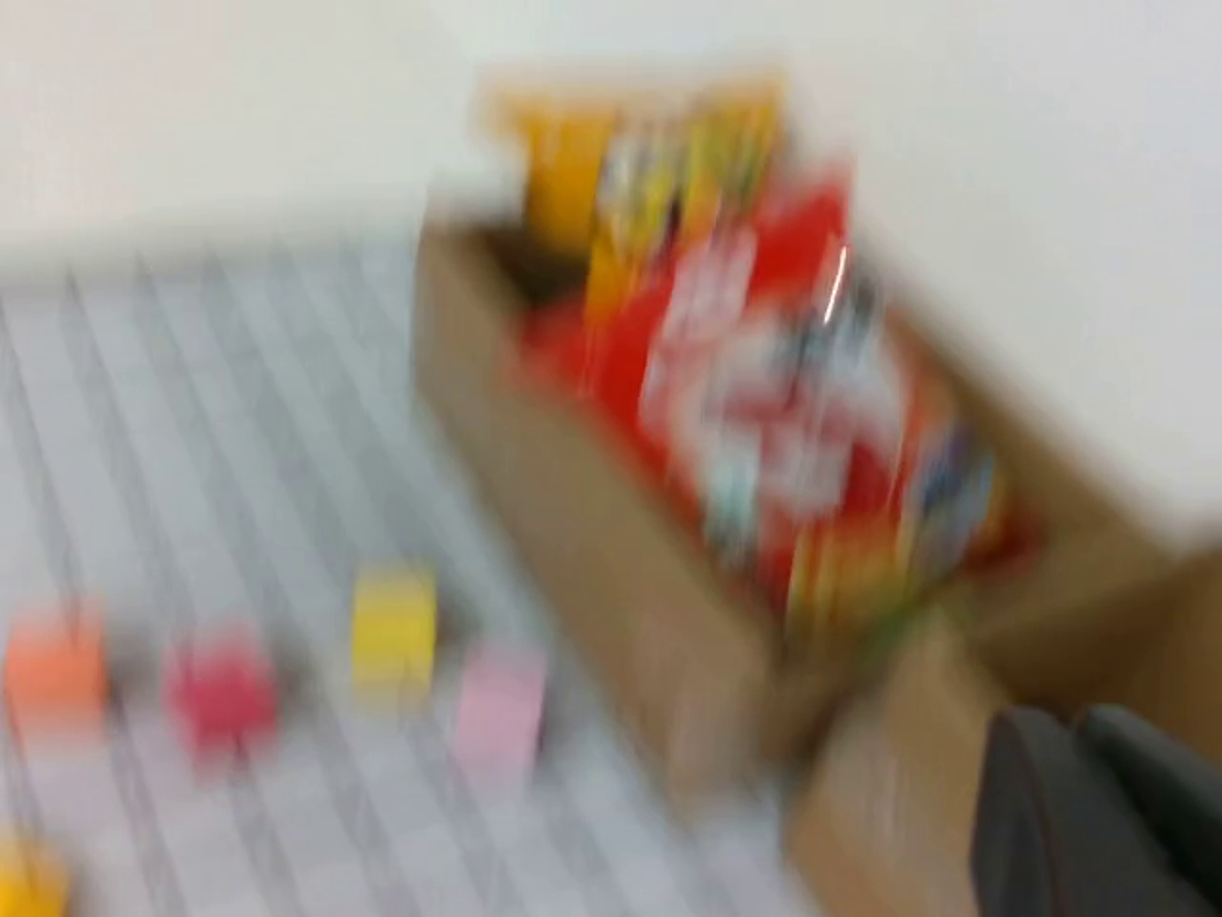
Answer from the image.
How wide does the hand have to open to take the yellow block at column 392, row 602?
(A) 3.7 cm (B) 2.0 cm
A
